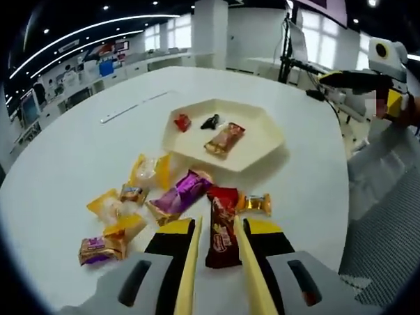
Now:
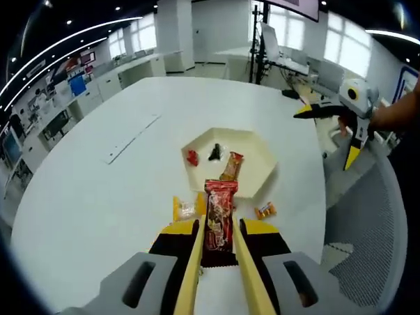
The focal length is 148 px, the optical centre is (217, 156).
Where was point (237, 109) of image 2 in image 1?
[252, 95]
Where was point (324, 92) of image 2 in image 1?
[351, 113]
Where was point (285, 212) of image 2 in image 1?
[289, 211]
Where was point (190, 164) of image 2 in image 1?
[177, 128]
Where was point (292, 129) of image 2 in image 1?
[312, 122]
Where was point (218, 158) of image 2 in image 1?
[213, 128]
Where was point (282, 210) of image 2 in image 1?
[284, 205]
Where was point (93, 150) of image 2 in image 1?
[96, 113]
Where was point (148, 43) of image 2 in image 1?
[182, 42]
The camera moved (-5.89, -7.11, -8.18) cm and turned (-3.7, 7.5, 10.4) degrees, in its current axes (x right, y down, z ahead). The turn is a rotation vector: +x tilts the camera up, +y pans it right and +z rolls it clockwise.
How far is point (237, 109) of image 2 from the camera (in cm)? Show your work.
Same point in image 1: (252, 95)
Lens distortion: too large to triangulate
Depth by eye ~ 53.1 cm
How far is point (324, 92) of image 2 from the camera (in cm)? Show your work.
Same point in image 1: (351, 113)
Lens distortion: too large to triangulate
Depth by eye ~ 177.2 cm
